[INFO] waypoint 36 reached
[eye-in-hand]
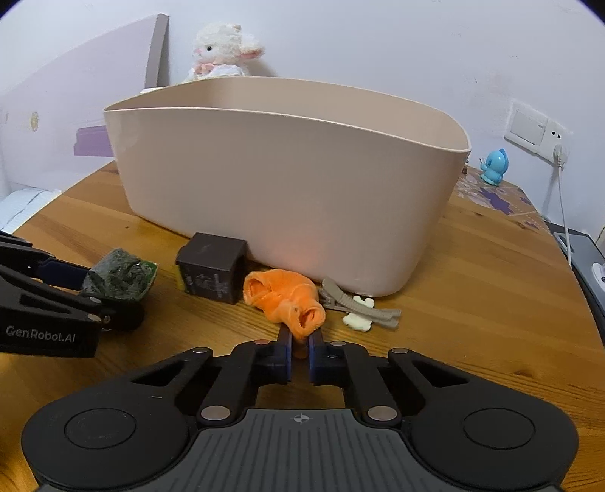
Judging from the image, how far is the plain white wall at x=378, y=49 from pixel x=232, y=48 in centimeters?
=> That's roughly 27.3 centimeters.
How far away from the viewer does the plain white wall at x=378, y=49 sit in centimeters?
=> About 40.4 centimeters.
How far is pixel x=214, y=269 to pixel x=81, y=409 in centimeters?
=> It comes to 12.7 centimeters.
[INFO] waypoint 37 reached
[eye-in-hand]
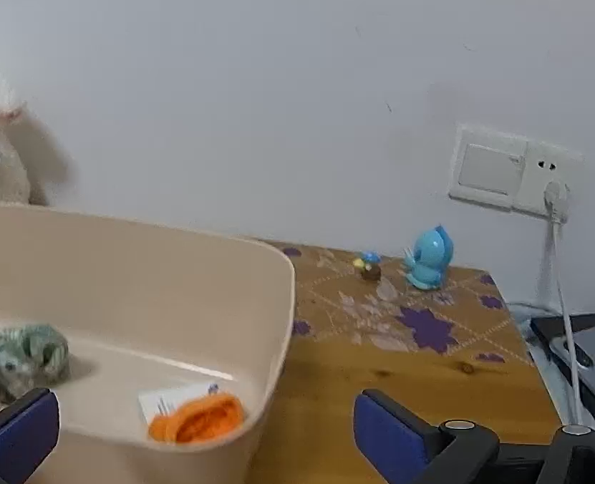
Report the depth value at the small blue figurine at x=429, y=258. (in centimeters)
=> Close to 58.0 centimeters.
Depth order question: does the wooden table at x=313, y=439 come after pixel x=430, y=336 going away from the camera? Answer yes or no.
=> No.
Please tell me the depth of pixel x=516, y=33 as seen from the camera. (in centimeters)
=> Somewhere near 54.8 centimeters.
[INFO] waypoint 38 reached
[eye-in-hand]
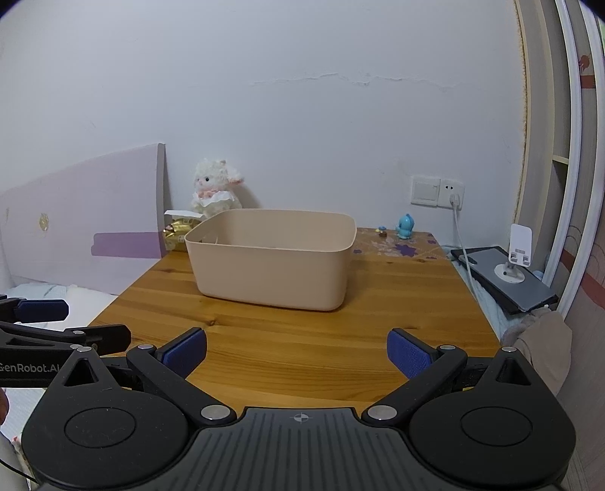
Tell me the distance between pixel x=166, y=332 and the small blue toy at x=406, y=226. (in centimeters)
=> I get 65.3 centimeters.
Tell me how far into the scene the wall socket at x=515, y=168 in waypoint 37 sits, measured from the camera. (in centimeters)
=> It's roughly 61.2 centimeters from the lens.
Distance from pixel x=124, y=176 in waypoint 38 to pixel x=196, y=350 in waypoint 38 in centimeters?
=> About 95.3 centimeters, straight-line.
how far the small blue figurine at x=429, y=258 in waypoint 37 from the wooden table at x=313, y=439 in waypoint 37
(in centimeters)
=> approx 27.9 centimeters
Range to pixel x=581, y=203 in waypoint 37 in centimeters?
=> That's 63.3 centimeters.
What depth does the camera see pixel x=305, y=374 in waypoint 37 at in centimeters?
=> It's 43.6 centimeters away.
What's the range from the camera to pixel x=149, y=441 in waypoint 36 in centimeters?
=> I'd say 4.3 centimeters.
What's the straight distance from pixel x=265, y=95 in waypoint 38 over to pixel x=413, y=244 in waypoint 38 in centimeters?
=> I'd say 60.3 centimeters.
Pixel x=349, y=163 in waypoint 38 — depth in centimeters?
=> It's 77.4 centimeters away.
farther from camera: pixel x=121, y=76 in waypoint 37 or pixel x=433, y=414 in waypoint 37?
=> pixel x=121, y=76 in waypoint 37
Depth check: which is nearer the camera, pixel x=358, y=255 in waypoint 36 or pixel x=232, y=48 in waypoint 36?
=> Pixel x=358, y=255 in waypoint 36 is closest.
